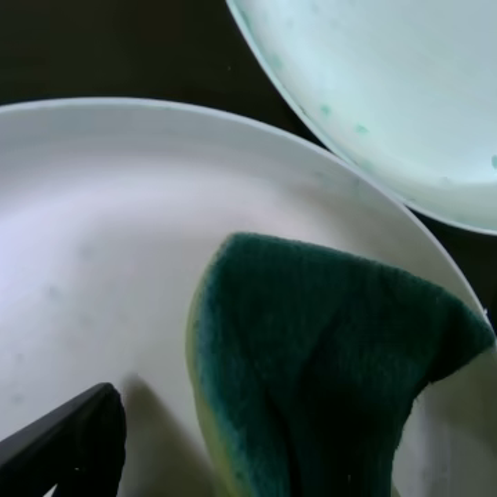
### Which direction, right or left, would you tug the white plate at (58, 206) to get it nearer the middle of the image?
right

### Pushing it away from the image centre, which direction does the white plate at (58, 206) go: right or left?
left

